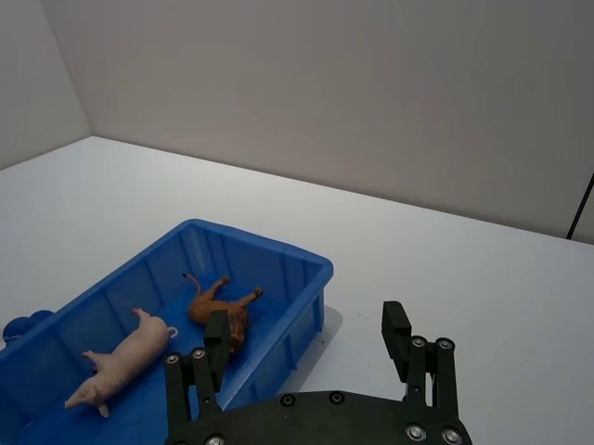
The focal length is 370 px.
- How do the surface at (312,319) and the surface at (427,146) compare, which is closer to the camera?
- The surface at (312,319).
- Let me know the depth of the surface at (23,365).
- 272 millimetres.
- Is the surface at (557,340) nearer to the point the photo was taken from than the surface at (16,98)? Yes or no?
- Yes.
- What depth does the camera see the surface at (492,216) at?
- 460 millimetres.
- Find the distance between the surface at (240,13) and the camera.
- 503 millimetres.
